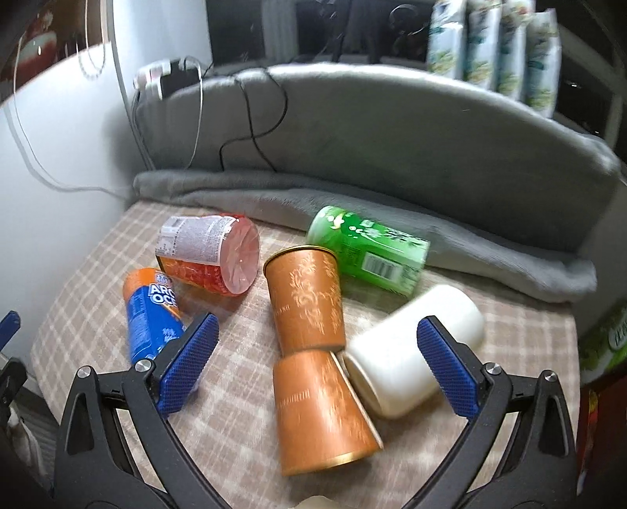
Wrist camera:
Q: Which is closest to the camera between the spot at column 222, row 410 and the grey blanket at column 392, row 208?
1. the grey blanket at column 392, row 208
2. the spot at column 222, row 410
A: 2
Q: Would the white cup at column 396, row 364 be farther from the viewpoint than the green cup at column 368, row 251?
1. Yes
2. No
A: 2
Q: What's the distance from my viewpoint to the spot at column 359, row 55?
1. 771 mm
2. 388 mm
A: 1
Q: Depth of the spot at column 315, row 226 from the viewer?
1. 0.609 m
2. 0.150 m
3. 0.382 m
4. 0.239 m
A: 4
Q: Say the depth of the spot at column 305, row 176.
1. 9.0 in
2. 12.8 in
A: 2
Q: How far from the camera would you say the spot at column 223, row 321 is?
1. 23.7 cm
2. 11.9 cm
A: 1
